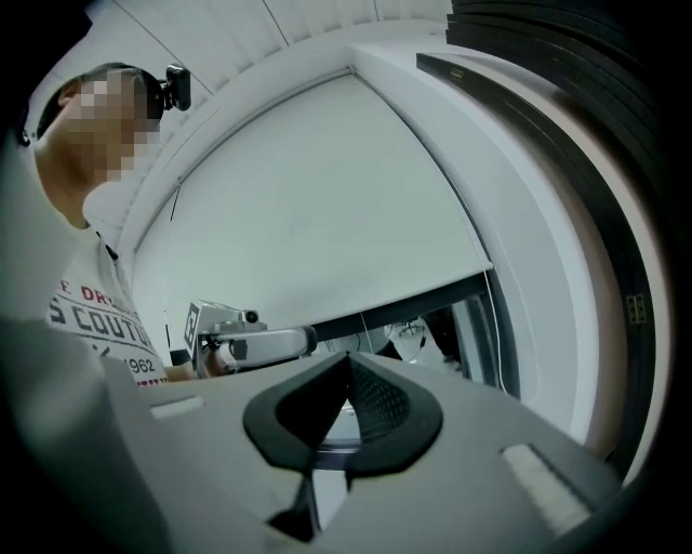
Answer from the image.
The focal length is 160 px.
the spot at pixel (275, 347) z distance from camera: 13 cm
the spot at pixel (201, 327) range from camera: 14 cm
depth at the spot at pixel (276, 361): 13 cm
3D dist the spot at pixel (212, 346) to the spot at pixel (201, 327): 3 cm
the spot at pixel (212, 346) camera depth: 15 cm
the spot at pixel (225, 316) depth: 17 cm
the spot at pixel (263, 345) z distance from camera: 13 cm
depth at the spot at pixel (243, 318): 18 cm
